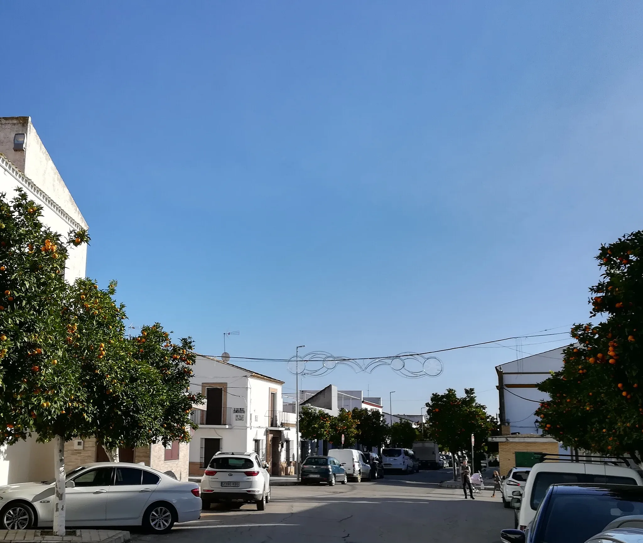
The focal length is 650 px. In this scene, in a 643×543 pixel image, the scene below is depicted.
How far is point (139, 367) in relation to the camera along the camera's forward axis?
14.9 meters

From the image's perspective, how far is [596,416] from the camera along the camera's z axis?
45.9 ft

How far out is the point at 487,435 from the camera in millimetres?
38875

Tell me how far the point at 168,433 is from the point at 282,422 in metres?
32.0

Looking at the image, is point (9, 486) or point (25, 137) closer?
point (9, 486)

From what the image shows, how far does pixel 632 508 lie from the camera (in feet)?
20.6

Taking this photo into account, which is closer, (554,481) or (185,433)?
(554,481)

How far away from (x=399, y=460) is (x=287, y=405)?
14.3 m

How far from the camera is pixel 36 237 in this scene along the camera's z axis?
9773 mm

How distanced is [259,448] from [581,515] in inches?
1591

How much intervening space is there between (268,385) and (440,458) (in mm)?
36165

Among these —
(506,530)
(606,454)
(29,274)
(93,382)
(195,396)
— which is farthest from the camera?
(195,396)

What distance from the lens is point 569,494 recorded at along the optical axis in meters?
6.59

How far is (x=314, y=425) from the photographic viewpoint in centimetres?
5122

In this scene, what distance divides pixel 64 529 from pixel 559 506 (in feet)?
31.9

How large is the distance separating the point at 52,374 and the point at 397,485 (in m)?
32.1

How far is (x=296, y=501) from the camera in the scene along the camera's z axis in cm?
2312

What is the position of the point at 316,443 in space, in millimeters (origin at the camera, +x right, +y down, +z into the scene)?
(-406, 15327, 58094)

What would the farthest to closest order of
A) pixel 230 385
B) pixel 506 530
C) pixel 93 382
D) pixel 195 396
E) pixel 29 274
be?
pixel 230 385, pixel 195 396, pixel 93 382, pixel 29 274, pixel 506 530

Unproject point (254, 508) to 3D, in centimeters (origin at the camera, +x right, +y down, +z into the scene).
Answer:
(-204, 723, 1986)

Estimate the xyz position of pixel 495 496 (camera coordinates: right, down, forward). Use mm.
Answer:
(8355, 10819, 31297)

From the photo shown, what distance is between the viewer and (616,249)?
10156 millimetres
